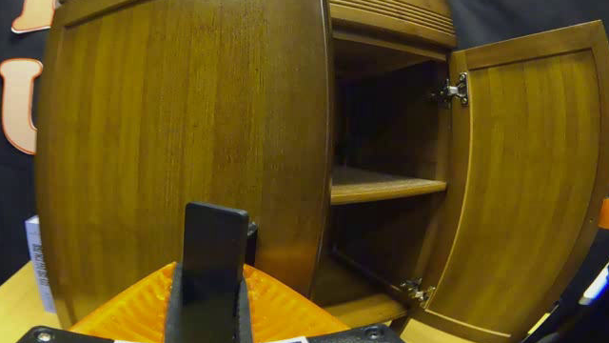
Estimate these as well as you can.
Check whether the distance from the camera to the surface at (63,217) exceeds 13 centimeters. yes
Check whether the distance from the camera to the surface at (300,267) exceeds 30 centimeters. no
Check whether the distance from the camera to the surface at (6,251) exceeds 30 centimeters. yes
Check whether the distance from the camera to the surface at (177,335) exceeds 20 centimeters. no
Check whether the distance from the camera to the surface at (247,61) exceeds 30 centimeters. no
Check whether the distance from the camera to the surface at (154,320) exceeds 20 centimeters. no
